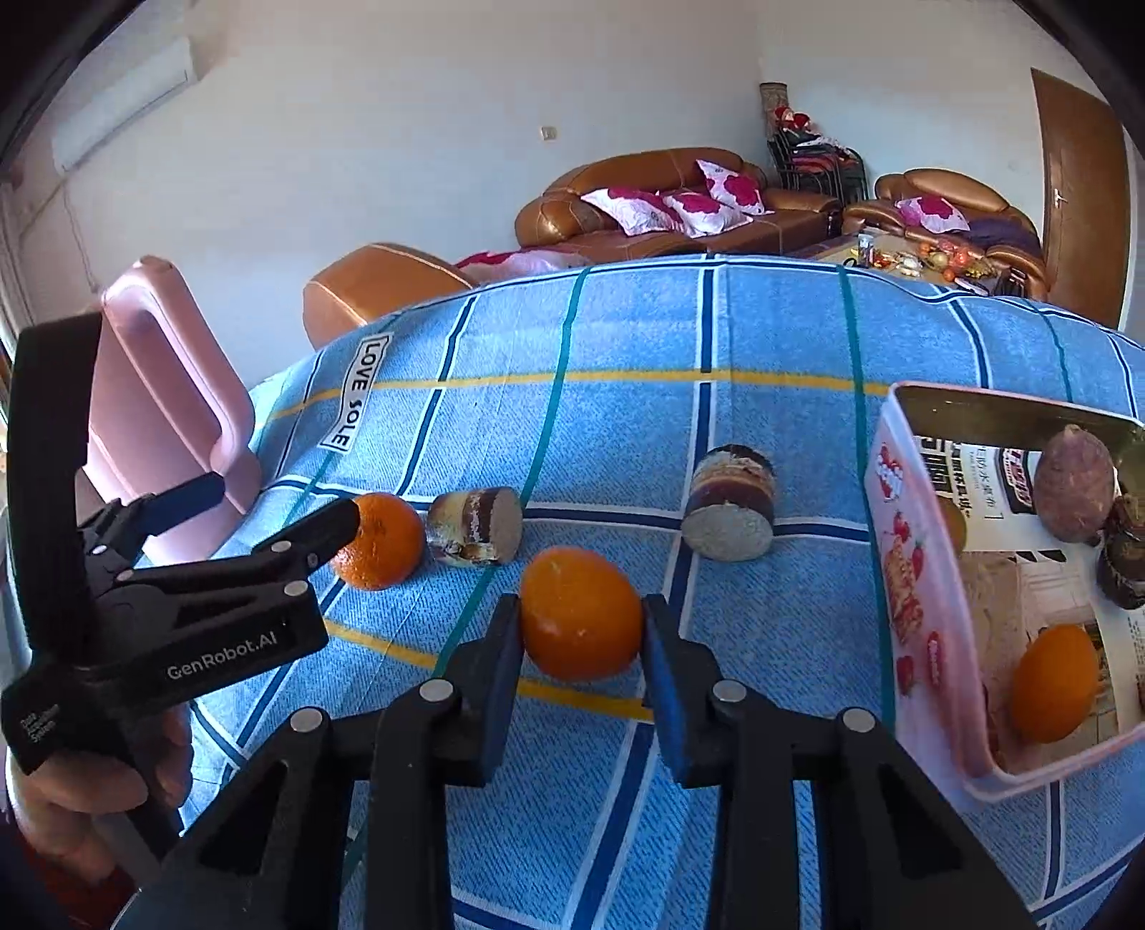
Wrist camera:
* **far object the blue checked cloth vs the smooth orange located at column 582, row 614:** The blue checked cloth
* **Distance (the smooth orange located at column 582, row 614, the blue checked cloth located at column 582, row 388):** 5.9 in
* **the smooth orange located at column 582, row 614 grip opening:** 1.2 in
